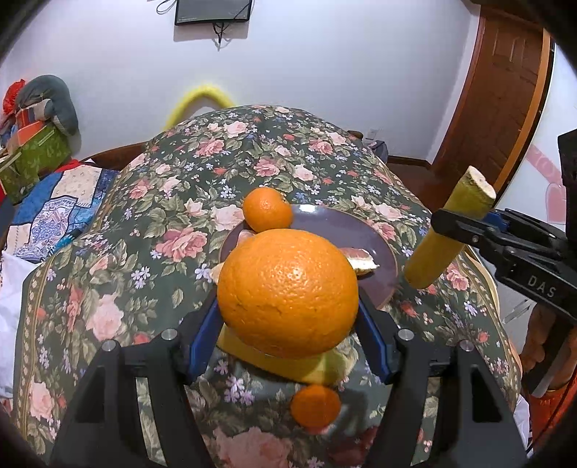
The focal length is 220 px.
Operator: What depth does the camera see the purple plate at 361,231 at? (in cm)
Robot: 27.8 cm
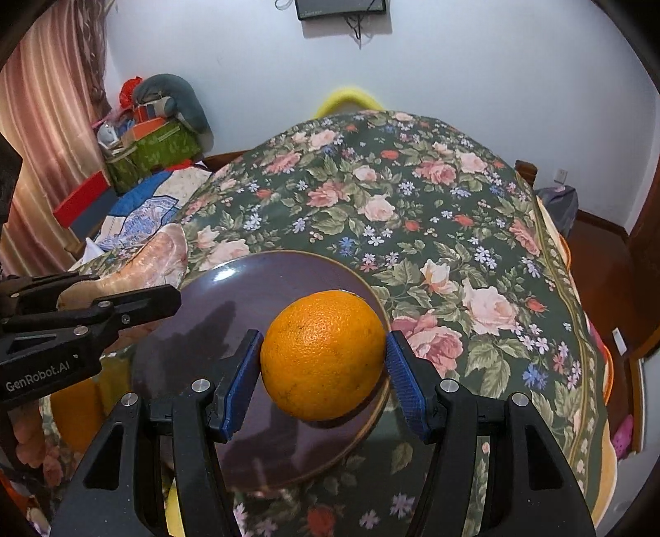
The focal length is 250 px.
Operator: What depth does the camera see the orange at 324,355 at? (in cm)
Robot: 9.1 cm
